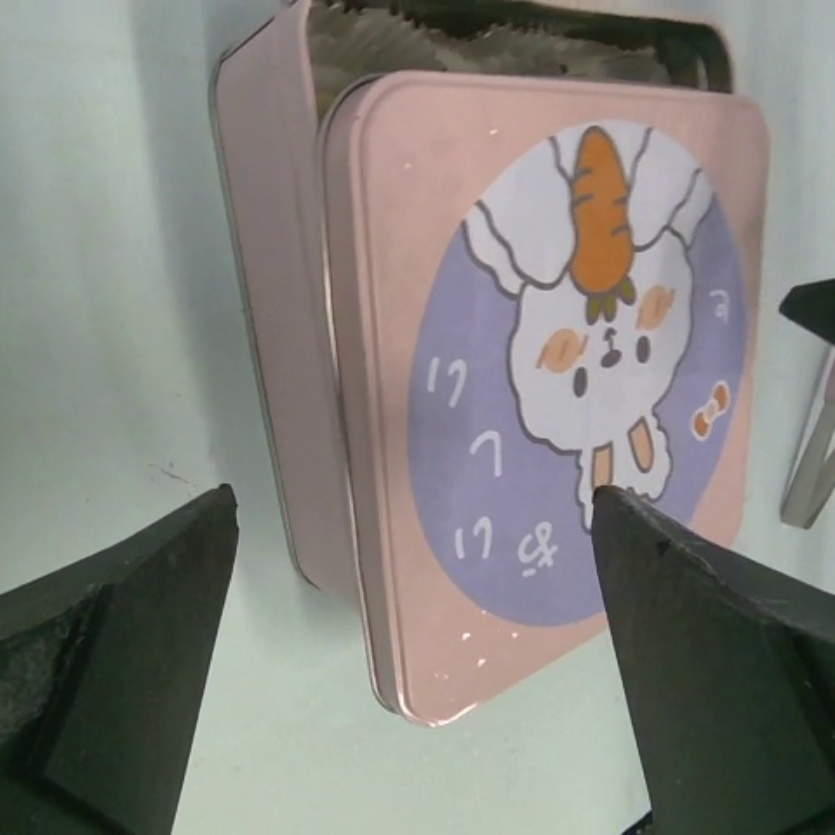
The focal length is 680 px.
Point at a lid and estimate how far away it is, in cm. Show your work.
Position in the image: (543, 242)
Edge pixels: (545, 80), (545, 663)
Size in pixels = 663 − 80 = 583 px
Actual size ≈ 17.2 cm
Distance = focal length × actual size ÷ size in pixels = 680 × 17.2 ÷ 583 = 20.1 cm
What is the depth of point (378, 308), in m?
0.160
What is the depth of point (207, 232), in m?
0.196
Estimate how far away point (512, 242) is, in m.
0.182
